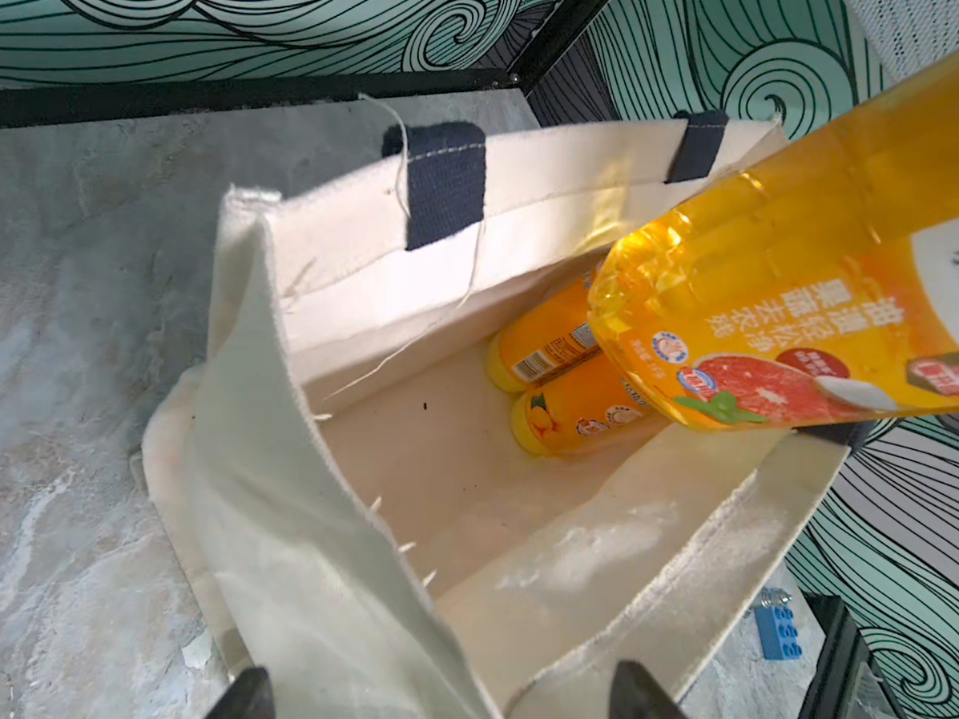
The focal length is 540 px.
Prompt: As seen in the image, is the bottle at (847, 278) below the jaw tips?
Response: no

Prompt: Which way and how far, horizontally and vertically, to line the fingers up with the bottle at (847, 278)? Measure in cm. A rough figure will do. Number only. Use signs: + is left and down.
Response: (-13, -4)

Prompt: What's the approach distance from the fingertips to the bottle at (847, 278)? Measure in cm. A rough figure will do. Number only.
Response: 10

